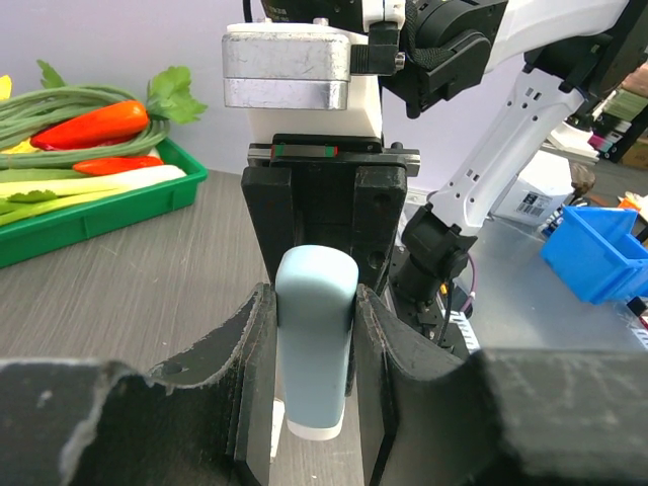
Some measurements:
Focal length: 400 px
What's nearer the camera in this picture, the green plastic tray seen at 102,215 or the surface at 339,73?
The surface at 339,73
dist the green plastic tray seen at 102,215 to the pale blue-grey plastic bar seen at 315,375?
45 centimeters
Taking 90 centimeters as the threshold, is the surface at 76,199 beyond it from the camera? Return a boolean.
False
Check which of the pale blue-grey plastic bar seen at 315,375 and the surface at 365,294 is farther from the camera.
The pale blue-grey plastic bar seen at 315,375
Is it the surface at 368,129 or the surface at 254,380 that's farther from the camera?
The surface at 368,129
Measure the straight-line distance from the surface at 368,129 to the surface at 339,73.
5 centimeters
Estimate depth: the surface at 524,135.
43 centimeters
